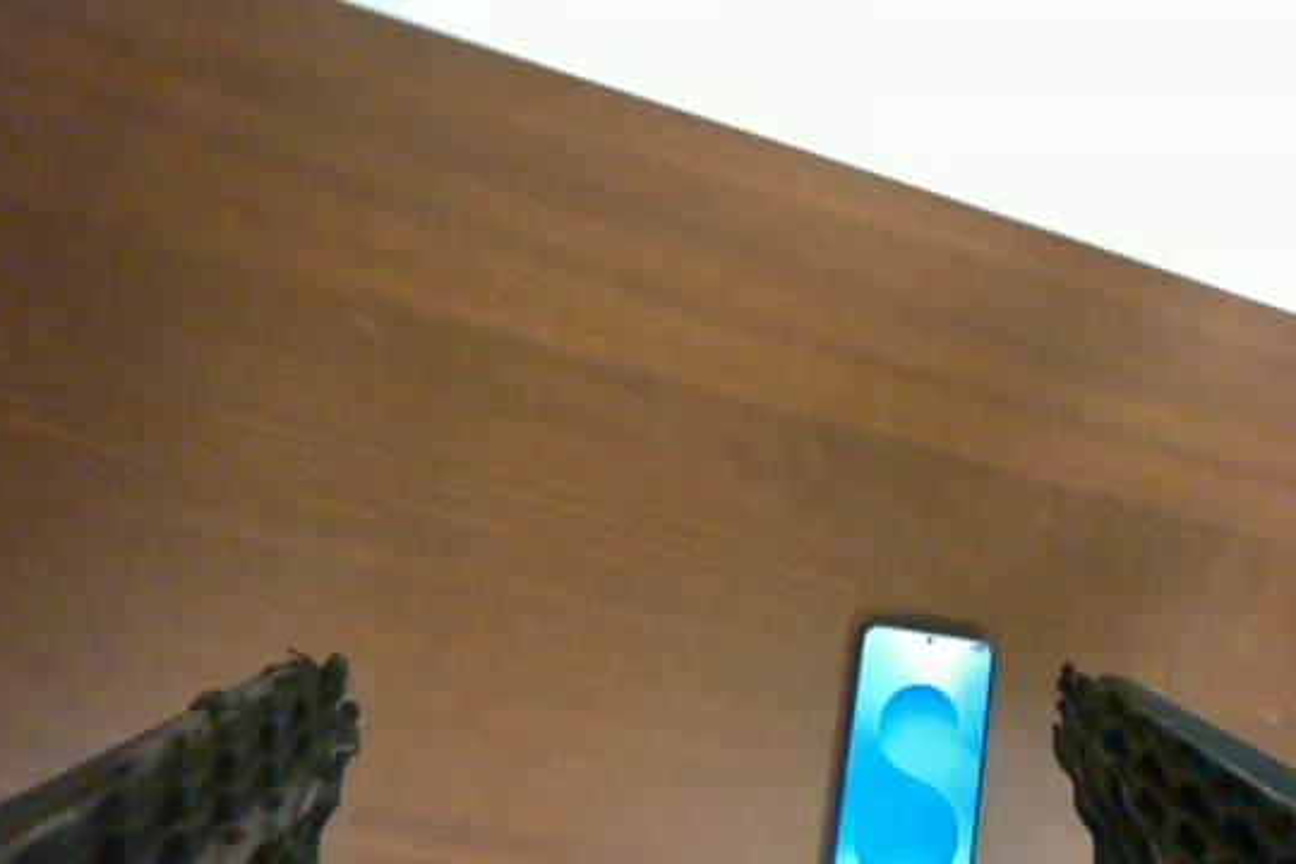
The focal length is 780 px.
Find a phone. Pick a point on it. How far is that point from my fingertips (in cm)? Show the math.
Where the fingertips would meet: at (714, 709), depth ~ 9.5 cm
Phone: at (915, 740), depth ~ 40.6 cm
Forward = object depth - fingertip depth = 40.6 - 9.5 = 31.1 cm
Right of the fingertips ~ 10.2 cm
Down from the fingertips ~ 12.6 cm
Straight-line distance = sqrt(forward**2 + right**2 + down**2) = sqrt(31.1**2 + 10.2**2 + 12.6**2) = 35.1 cm
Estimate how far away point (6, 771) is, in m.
0.335
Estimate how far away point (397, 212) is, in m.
0.402
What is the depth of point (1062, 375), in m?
0.463
